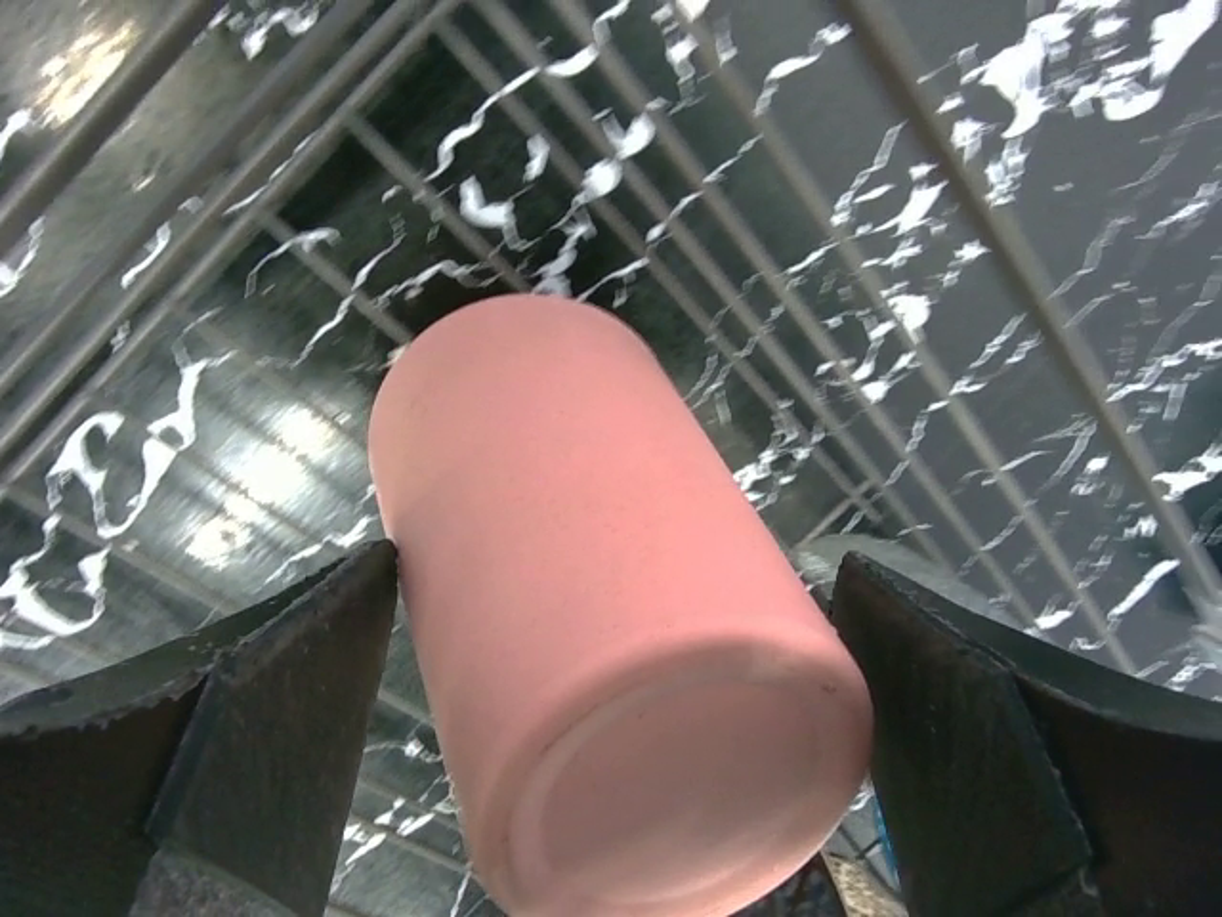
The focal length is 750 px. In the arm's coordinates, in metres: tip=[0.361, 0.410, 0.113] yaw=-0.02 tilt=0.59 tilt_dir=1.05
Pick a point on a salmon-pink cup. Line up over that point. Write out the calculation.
Salmon-pink cup: pixel (652, 705)
Going straight down, the gripper lands at: (609, 564)
Offset right in the picture: about -0.010 m, ignoring height (the point only appears right of the landing spot because of the viewpoint)
Offset up in the picture: about 0.007 m, ignoring height (the point only appears below the landing spot because of the viewpoint)
Picture right, in the arm's axes = (cos(yaw), sin(yaw)) = (cos(-0.02), sin(-0.02)) = (1.000, -0.020)
Picture up, in the arm's axes = (-sin(yaw), cos(yaw)) = (0.020, 1.000)
Move = offset right * picture right + offset up * picture up = -0.010 * (1.000, -0.020) + 0.007 * (0.020, 1.000) = (-0.010, 0.007) m
New position = tip + move = (0.361, 0.410) + (-0.010, 0.007) = (0.351, 0.417) m
Distance to move = sqrt((-0.010)^2 + 0.007^2) = 0.012 m
Lined up before moving (within 0.02 m)? 0.012 < 0.02, so yes
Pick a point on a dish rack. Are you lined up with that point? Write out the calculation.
Dish rack: pixel (222, 211)
Going straight down, the gripper lands at: (609, 564)
Offset right in the picture: about -0.074 m
Offset up in the picture: about 0.067 m
Picture right, in the arm's axes = (cos(yaw), sin(yaw)) = (cos(-0.02), sin(-0.02)) = (1.000, -0.020)
Picture up, in the arm's axes = (-sin(yaw), cos(yaw)) = (0.020, 1.000)
Move = offset right * picture right + offset up * picture up = -0.074 * (1.000, -0.020) + 0.067 * (0.020, 1.000) = (-0.073, 0.068) m
New position = tip + move = (0.361, 0.410) + (-0.073, 0.068) = (0.288, 0.478) m
Distance to move = sqrt((-0.073)^2 + 0.068^2) = 0.100 m
Lined up (within 0.02 m)? 0.100 >= 0.02, so no
